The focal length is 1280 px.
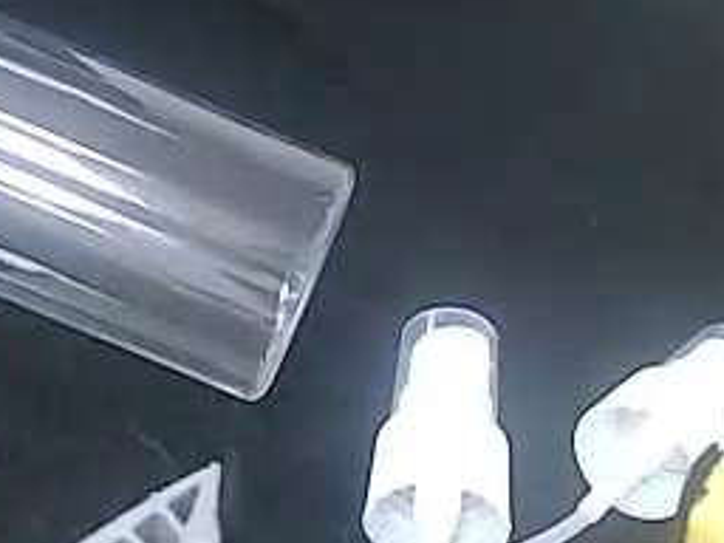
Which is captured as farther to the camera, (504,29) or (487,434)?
(504,29)

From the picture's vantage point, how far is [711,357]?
0.25 metres

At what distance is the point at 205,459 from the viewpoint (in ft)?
0.71

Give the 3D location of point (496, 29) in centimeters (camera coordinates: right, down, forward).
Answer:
(3.4, -6.1, 32.7)

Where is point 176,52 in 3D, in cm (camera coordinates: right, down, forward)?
(-4.0, -4.8, 28.4)

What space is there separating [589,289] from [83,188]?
0.12m

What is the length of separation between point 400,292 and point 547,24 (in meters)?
0.11

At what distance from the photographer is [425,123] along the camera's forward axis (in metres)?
0.29

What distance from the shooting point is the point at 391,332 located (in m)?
0.25

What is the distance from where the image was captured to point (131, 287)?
0.671 ft

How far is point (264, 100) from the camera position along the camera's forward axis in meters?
0.28

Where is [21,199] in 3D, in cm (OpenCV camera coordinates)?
(-5.4, -1.1, 20.7)

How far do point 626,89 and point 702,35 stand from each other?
0.140 feet

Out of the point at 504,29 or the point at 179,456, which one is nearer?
the point at 179,456

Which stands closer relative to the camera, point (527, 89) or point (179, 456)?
point (179, 456)

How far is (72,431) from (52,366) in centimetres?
1.4

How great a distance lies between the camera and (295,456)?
0.733 feet

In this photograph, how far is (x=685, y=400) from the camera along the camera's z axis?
240 mm

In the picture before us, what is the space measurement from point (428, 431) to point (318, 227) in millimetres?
38

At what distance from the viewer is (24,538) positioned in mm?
198

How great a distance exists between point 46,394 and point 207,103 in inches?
3.33
